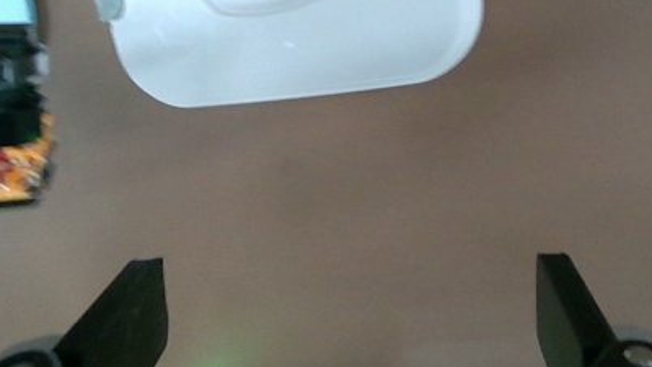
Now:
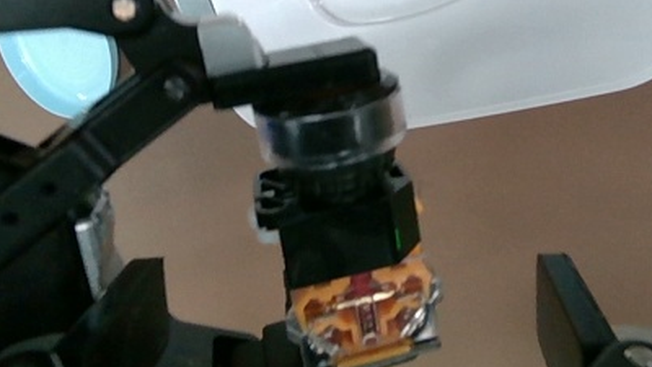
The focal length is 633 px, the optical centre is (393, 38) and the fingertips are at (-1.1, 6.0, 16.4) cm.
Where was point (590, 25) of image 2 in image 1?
[394, 32]
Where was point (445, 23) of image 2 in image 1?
[295, 21]
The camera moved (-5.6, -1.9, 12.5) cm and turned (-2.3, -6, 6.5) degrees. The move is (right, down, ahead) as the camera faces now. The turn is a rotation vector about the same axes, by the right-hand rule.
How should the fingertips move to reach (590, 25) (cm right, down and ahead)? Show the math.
Match in image 1: (394, 32)
Lens distortion: small
Without the rotation = (394, 32) rotated by (2.3, 6, -6.5) degrees = (458, 3)
Shift in x = 458 - 590 = -132 px
Pixels from centre = 458 - 393 = 65 px
Depth = (focal length * move right - pixels from centre * move ahead) / shift = (633 * (-5.6) - 65 * 12.5) / (-132) = (-3544.8 - 812.5) / (-132) = -4357.3 / (-132) = 33.0 cm
Right of the camera = (x - centre x) * depth / focal length = (590 - 393) * 33.0 / 633 = 10.3 cm
Down from the camera = (y - centre y) * depth / focal length = (25 - 38) * 33.0 / 633 = -0.7 cm
Offset = (right, down, depth) - fingertips = (10.3, -0.7, 33.0) - (-1.1, 6.0, 16.4) = (11.4, -6.7, 16.6) cm
Between the fingers? no
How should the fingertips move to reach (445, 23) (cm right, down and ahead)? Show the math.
Match in image 1: (295, 21)
Lens distortion: small
Without the rotation = (295, 21) rotated by (2.3, 6, -6.5) degrees = (359, 3)
Shift in x = 359 - 445 = -86 px
Pixels from centre = 359 - 393 = -34 px
Depth = (focal length * move right - pixels from centre * move ahead) / shift = (633 * (-5.6) - (-34) * 12.5) / (-86) = (-3544.8 - (-425)) / (-86) = -3119.8 / (-86) = 36.3 cm
Right of the camera = (x - centre x) * depth / focal length = (445 - 393) * 36.3 / 633 = 3.0 cm
Down from the camera = (y - centre y) * depth / focal length = (23 - 38) * 36.3 / 633 = -0.9 cm
Offset = (right, down, depth) - fingertips = (3.0, -0.9, 36.3) - (-1.1, 6.0, 16.4) = (4.1, -6.9, 19.9) cm
Between the fingers? no
